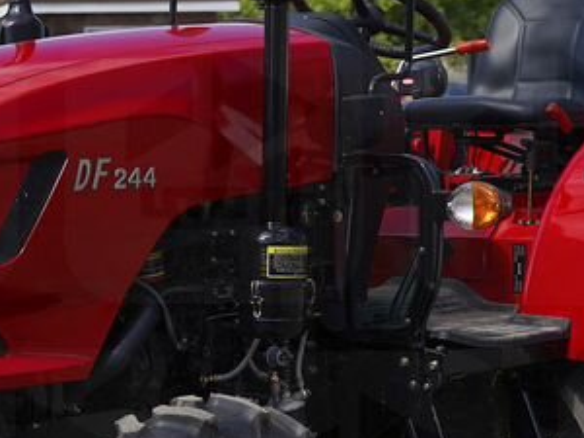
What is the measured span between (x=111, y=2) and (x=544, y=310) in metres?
20.0

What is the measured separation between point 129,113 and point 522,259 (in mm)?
1671

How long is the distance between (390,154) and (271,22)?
658 mm

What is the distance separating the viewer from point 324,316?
4.73 meters

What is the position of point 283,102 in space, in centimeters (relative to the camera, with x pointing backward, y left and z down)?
(-436, 2, -29)

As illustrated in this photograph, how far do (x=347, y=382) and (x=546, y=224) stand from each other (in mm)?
781

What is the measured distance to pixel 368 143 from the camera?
475cm

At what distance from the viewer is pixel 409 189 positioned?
16.0 ft

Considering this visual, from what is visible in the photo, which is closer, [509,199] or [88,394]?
[88,394]

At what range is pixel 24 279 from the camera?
13.1 ft

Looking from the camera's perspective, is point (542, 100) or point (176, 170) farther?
point (542, 100)

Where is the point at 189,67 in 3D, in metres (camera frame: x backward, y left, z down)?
(-4.34, 0.25, -0.38)

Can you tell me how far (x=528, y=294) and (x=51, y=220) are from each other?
165 cm

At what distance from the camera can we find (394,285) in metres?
4.95

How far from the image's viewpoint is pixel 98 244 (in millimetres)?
4132

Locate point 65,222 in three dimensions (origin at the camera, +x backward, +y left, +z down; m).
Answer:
(-4.07, 0.53, 0.01)

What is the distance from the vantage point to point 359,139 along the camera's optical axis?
4.71m

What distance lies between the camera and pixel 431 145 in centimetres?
595

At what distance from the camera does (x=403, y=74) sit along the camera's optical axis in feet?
16.6

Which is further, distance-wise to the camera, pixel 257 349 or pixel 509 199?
pixel 509 199

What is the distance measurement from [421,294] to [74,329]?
3.72ft
